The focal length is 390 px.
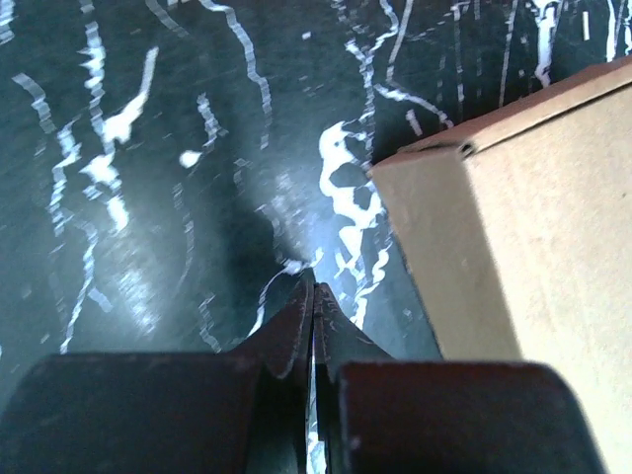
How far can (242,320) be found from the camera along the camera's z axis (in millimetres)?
157

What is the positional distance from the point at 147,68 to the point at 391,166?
0.094 m

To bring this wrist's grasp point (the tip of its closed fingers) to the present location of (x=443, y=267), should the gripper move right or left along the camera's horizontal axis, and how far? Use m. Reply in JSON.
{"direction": "right", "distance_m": 0.048}

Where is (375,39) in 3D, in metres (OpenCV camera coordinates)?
(0.023, -0.079, 0.151)

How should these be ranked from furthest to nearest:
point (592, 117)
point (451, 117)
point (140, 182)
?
point (451, 117), point (140, 182), point (592, 117)

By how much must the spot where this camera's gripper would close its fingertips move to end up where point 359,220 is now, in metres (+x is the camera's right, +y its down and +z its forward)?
(0.020, -0.028, 0.012)

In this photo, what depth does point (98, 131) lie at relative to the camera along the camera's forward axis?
0.135 meters

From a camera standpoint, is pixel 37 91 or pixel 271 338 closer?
pixel 271 338

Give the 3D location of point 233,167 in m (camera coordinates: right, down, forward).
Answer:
(-0.032, -0.028, 0.147)

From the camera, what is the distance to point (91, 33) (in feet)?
0.425

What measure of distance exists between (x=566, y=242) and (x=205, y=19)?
0.474ft

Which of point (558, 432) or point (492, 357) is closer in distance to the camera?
point (558, 432)

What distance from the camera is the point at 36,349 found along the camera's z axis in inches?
5.58

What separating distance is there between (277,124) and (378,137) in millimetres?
41

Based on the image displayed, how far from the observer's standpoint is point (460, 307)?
145 mm

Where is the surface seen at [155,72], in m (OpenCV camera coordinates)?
(-0.058, -0.060, 0.136)

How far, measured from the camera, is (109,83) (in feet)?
0.437

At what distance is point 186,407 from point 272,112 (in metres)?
0.132

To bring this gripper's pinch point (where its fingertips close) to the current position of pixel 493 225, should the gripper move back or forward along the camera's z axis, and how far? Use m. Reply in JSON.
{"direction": "back", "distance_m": 0.034}

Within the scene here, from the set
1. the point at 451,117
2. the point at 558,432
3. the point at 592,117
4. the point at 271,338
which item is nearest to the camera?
the point at 558,432

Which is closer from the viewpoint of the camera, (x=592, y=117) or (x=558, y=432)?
(x=558, y=432)

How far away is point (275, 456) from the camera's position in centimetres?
5.8

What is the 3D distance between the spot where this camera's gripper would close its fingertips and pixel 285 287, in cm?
1.5

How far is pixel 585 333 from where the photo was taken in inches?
5.13

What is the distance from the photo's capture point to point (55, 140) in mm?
132

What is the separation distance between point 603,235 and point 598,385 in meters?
0.056

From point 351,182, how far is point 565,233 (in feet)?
0.255
